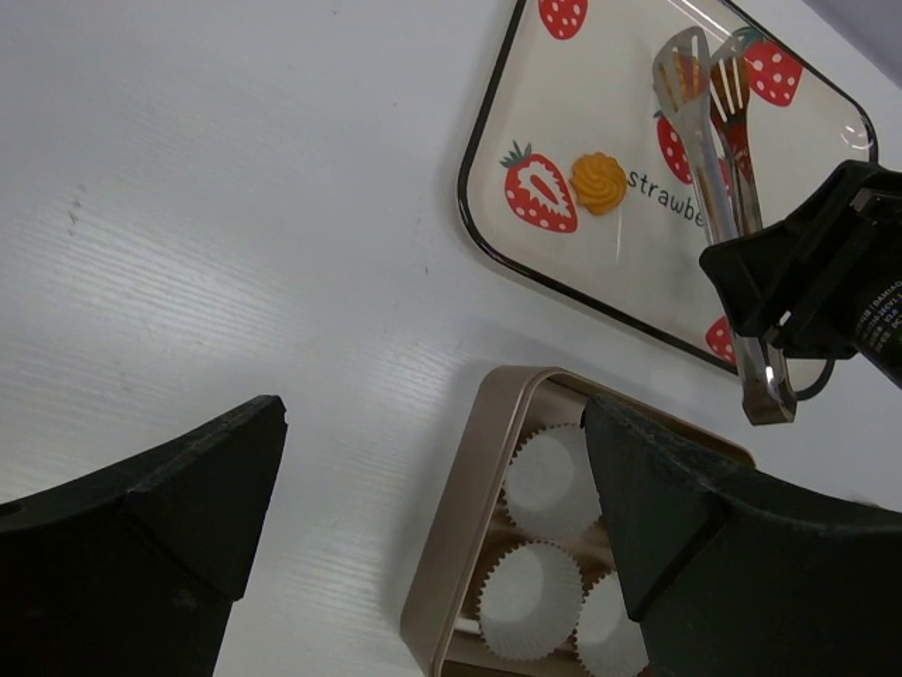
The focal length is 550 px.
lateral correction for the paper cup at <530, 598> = Right.
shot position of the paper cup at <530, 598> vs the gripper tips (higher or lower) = Lower.
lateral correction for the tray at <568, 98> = Right.
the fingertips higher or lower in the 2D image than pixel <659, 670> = Higher.
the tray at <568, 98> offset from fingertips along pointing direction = 28 centimeters.
